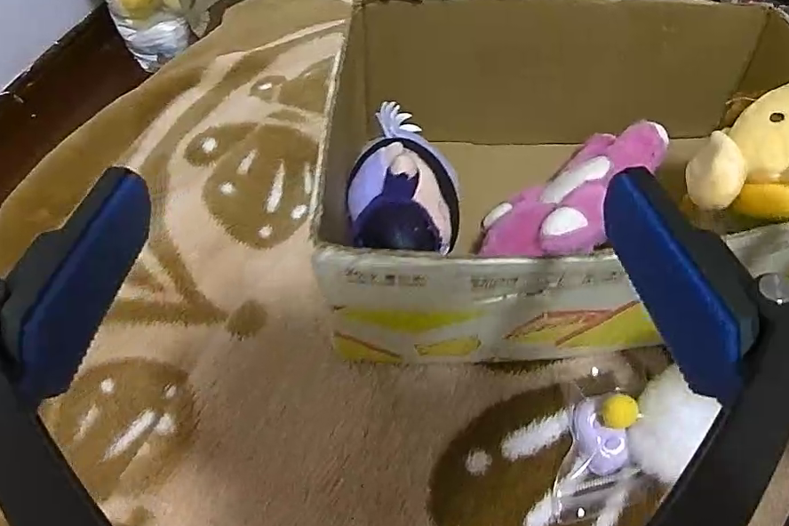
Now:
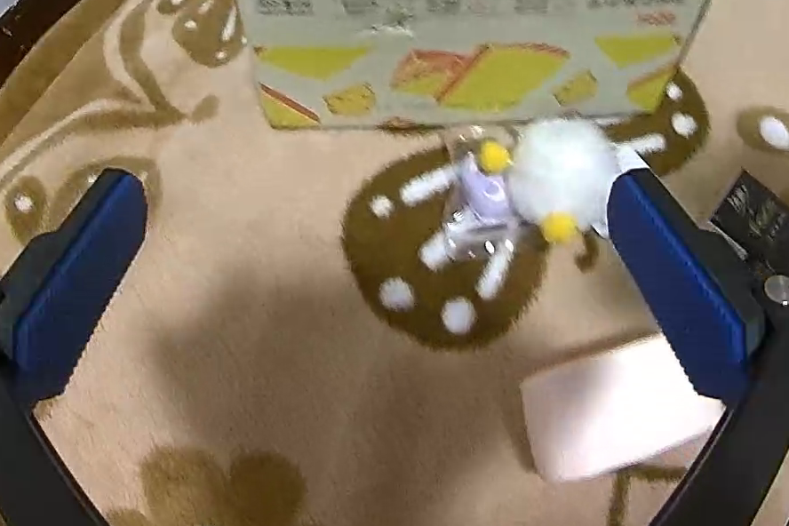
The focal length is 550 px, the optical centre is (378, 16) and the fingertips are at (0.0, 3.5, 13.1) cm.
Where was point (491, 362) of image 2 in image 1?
out of view
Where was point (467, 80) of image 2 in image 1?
[600, 326]
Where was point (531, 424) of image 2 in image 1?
out of view
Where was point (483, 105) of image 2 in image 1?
[610, 341]
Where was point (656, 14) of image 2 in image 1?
out of view
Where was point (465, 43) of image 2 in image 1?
[611, 302]
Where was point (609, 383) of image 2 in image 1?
out of view
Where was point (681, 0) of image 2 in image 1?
out of view
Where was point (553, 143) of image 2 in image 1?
[694, 408]
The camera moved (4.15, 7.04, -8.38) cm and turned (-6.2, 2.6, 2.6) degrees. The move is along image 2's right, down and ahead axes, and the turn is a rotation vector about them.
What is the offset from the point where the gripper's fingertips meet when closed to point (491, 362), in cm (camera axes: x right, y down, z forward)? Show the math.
Match in image 1: out of view, so can't triangulate
Depth by eye ≈ 21.8 cm
Right of the camera ≈ 5.4 cm
Down from the camera ≈ 16.3 cm
From the fingertips = (right, down, depth) − fingertips = (5.4, 16.3, 21.8) − (0.0, 3.5, 13.1) = (5.4, 12.8, 8.7) cm
Is that point where the fingertips would close? no
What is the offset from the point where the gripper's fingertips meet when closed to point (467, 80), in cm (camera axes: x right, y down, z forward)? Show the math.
Match in image 1: (600, 326)
Lens distortion: too large to triangulate
Depth by eye ≈ 28.8 cm
Right of the camera = (x − centre x) × depth ÷ focal length = (467 − 378) × 28.8 ÷ 550 = 4.7 cm
Down from the camera = (y − centre y) × depth ÷ focal length = (80 − 16) × 28.8 ÷ 550 = 3.4 cm
From the fingertips = (right, down, depth) − fingertips = (4.7, 3.4, 28.8) − (0.0, 3.5, 13.1) = (4.7, -0.1, 15.7) cm
Is that point where the fingertips would close? no
